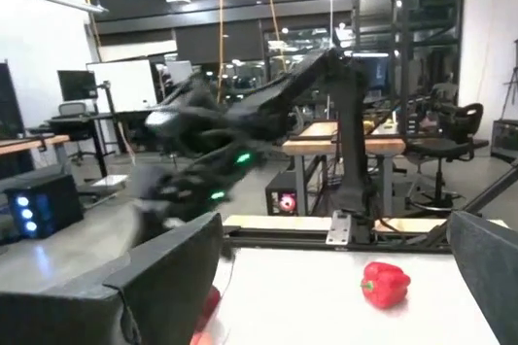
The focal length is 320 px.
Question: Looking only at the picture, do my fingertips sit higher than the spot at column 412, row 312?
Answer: Yes.

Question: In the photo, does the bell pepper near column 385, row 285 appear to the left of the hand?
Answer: no

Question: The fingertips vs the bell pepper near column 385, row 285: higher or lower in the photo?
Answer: The fingertips are higher in the photo.

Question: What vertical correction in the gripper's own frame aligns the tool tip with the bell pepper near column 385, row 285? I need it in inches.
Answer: Go 11.5 inches down.

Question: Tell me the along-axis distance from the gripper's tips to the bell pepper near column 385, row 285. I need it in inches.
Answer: Estimated 12.7 inches.

